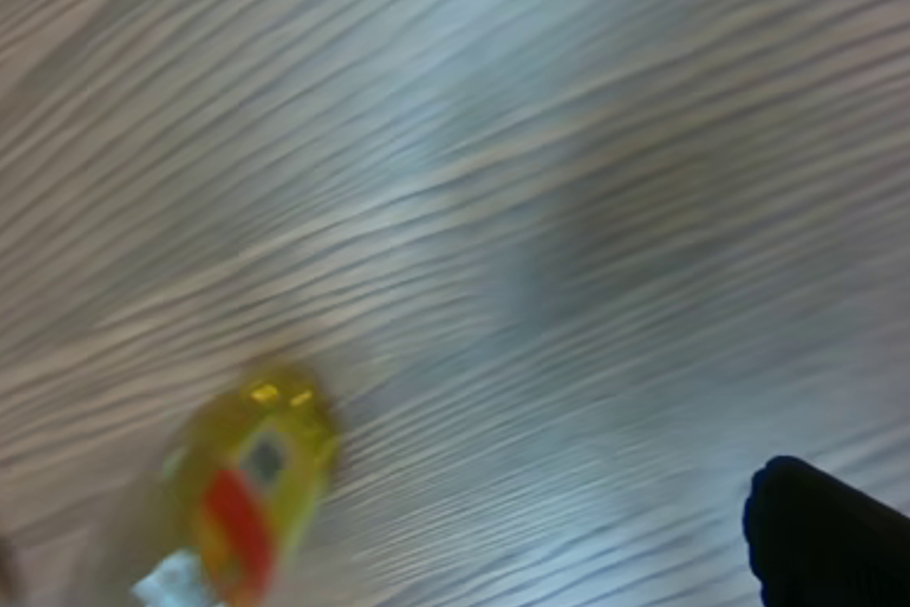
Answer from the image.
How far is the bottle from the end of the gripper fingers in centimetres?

~16 cm

